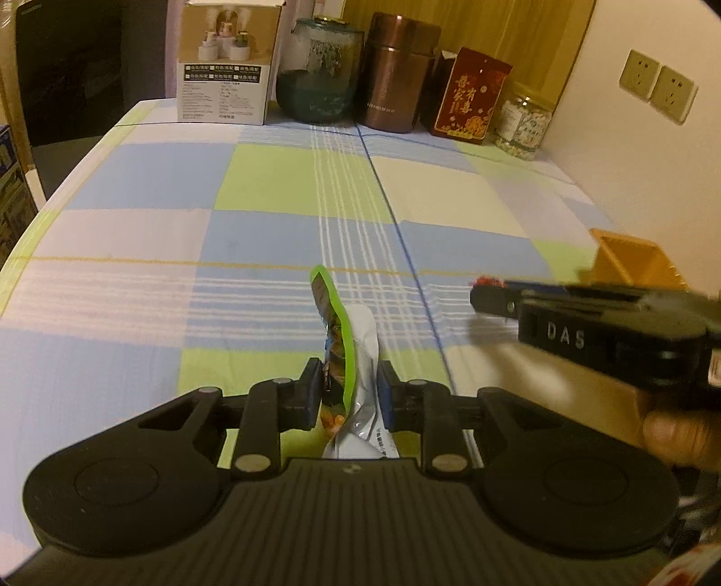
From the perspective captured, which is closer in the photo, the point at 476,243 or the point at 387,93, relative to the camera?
the point at 476,243

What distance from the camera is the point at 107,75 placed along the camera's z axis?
437 mm

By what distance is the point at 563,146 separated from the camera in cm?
58.6

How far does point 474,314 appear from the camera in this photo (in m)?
0.263

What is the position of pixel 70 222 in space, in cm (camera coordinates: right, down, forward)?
(-27.0, -6.0, 23.7)

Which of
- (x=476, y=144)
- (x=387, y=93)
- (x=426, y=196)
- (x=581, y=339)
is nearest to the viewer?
(x=581, y=339)

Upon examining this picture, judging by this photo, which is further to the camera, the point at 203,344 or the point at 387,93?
the point at 387,93

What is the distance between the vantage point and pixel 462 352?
0.235 m

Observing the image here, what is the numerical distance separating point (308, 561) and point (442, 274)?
272 millimetres

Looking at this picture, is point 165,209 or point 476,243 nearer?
point 165,209

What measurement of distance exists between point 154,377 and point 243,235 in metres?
0.142

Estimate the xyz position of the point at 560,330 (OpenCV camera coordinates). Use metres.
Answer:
(0.082, 0.018, 0.112)

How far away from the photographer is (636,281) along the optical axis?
34.6 centimetres

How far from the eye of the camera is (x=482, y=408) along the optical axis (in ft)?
0.285

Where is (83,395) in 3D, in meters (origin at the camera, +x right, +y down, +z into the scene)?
(-0.163, 0.067, 0.149)

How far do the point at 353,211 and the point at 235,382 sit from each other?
206 mm

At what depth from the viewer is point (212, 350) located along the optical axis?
19.7 centimetres

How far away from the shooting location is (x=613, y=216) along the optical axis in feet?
1.570

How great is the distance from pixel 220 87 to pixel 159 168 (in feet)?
0.507

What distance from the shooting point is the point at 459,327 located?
251mm

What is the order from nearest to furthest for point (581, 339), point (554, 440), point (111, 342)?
1. point (554, 440)
2. point (581, 339)
3. point (111, 342)

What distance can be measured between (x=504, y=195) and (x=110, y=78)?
751mm

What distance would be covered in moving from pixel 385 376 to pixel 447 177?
0.371 metres
